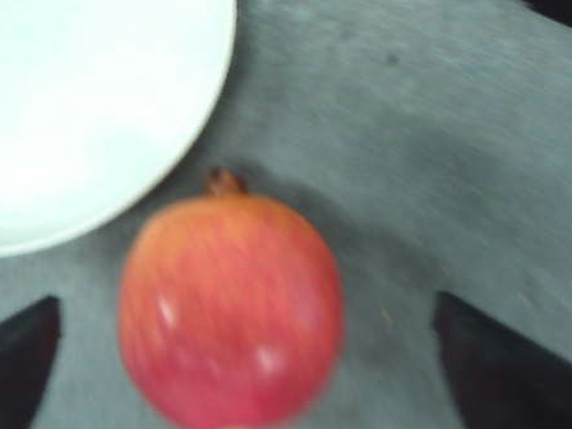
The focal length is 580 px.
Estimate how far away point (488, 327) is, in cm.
10.7
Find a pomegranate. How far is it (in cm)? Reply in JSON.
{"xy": [231, 310], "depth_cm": 16.3}
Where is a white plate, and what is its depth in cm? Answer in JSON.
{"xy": [22, 49], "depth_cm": 27.4}
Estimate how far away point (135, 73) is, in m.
0.27
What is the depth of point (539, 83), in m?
0.25
